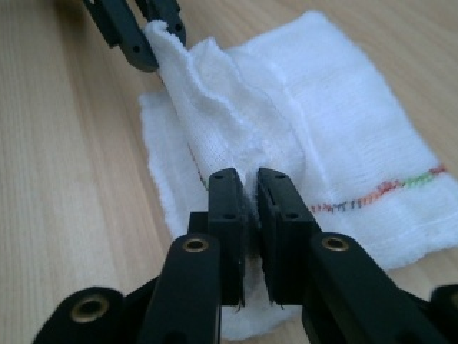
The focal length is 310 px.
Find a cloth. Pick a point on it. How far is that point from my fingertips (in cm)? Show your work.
Where the fingertips would meet: at (245, 190), depth ≈ 11.2 cm
Cloth: at (281, 103), depth ≈ 13.8 cm
Ahead = object depth - fingertip depth = 13.8 - 11.2 = 2.6 cm
Right of the fingertips ≈ 1.8 cm
Down from the fingertips ≈ -3.6 cm
Total distance = sqrt(ahead^2 + right^2 + down^2) = sqrt(2.6^2 + 1.8^2 + (-3.6)^2) = 4.8 cm
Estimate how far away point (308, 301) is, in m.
0.07
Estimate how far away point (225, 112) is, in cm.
11.6
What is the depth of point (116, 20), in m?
0.13
